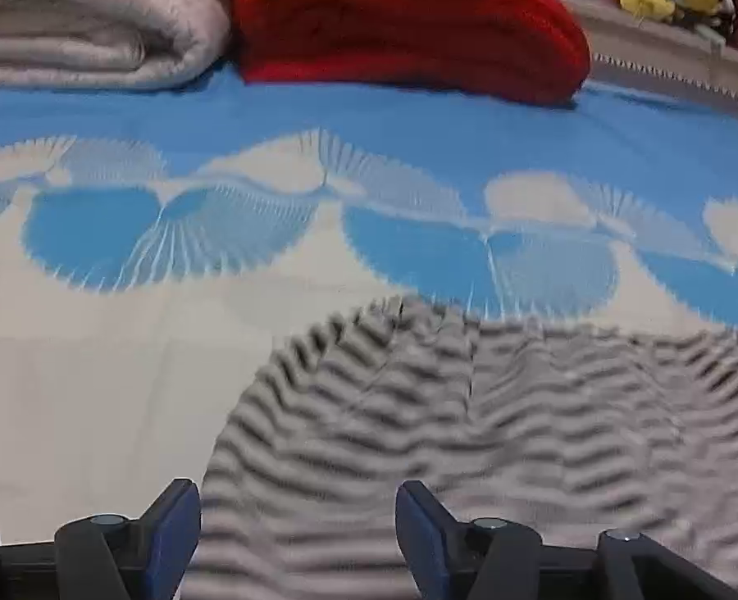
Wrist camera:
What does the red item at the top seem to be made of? Soft, fuzzy fabric
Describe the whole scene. A striped grey and dark piece of fabric, which looks like a garment, lies on a cream and blue sheet with a scalloped, fan-like pattern. Behind it are a folded pale cloth on the left and a bulky red cloth beside it, with some yellow items in the top right corner. Dark gripper parts with blue inner faces show along the bottom edge.
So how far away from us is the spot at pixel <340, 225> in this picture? 53.6 cm
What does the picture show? It shows a striped cloth item on a blue and cream patterned sheet, with folded cloths behind it and gripper parts at the bottom of the view.
